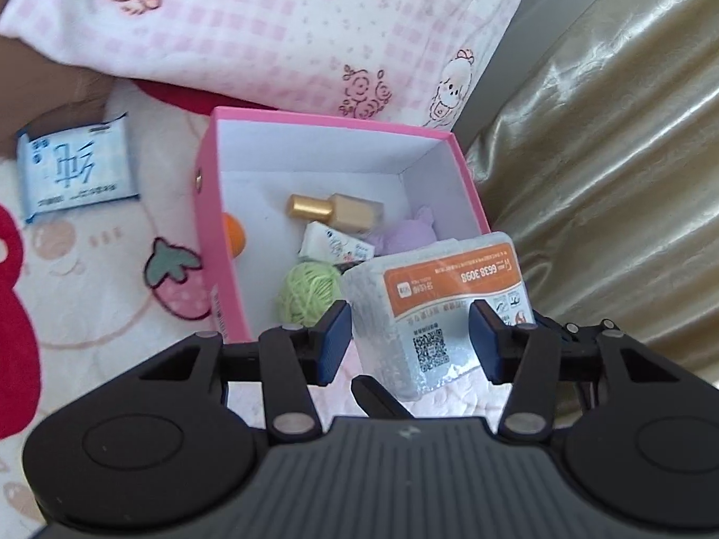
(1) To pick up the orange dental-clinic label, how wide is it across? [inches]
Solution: Approximately 0.7 inches.
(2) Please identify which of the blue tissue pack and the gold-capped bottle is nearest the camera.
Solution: The blue tissue pack.
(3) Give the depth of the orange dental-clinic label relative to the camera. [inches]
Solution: Approximately 6.1 inches.
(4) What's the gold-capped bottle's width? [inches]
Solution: Approximately 1.4 inches.
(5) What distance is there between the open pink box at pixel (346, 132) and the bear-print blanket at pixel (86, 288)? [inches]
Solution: Approximately 11.7 inches.
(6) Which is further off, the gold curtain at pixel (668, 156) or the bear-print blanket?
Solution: The gold curtain.
